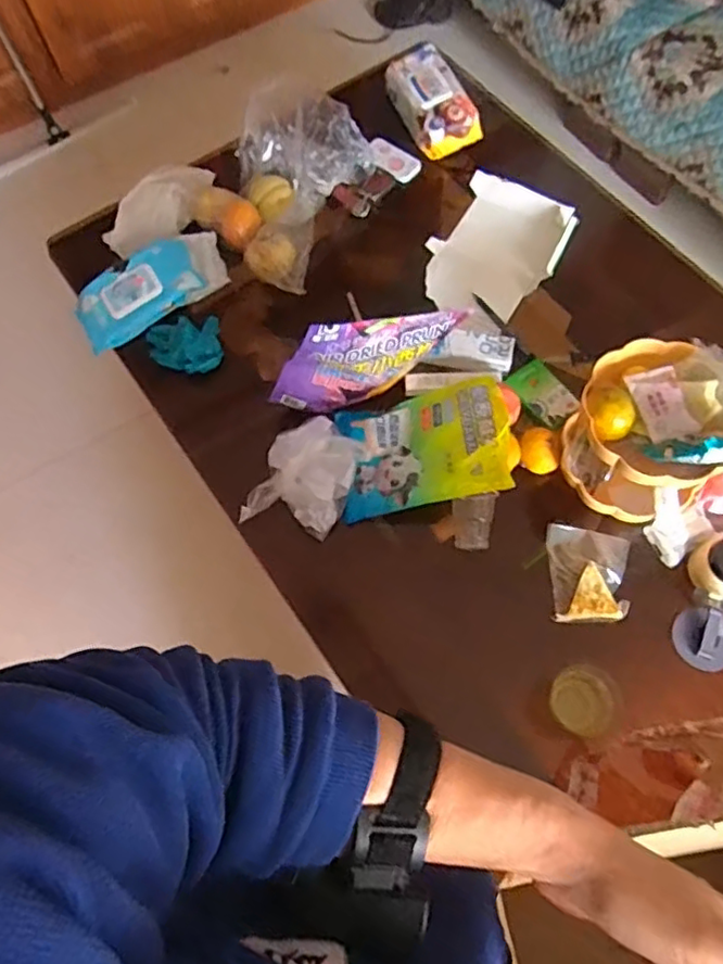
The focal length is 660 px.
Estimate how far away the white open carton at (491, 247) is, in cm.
119.2
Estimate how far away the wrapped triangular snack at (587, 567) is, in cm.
95.9
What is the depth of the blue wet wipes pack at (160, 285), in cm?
116.1
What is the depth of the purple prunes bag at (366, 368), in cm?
100.5
